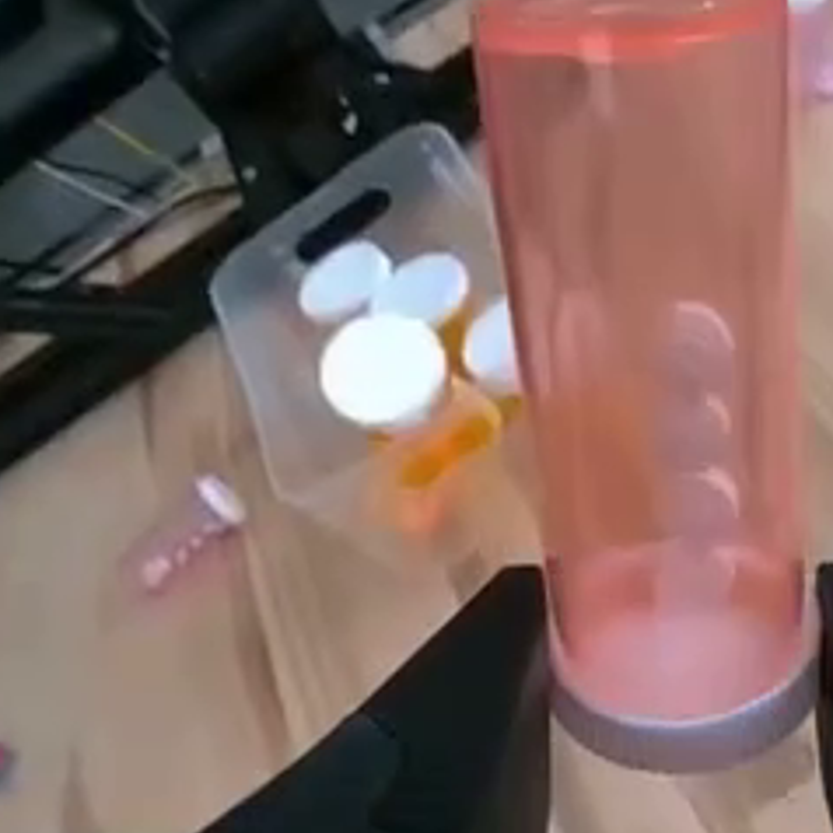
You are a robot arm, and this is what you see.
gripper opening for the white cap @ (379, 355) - 4.6 cm
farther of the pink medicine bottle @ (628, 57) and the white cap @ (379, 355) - The white cap
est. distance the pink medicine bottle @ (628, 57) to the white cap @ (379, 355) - 34.5 cm
